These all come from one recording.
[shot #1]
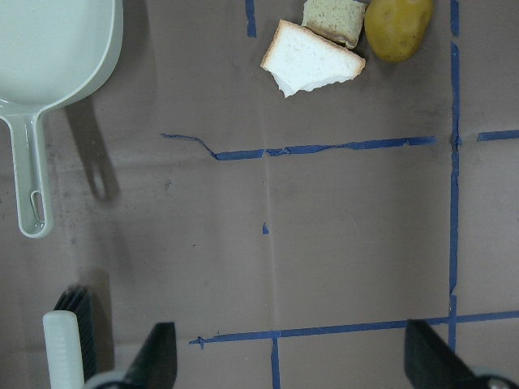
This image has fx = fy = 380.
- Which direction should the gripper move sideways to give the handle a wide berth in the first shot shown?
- right
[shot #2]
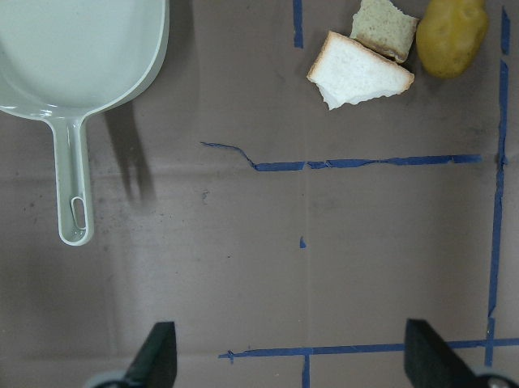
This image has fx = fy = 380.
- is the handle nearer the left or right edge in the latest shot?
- left
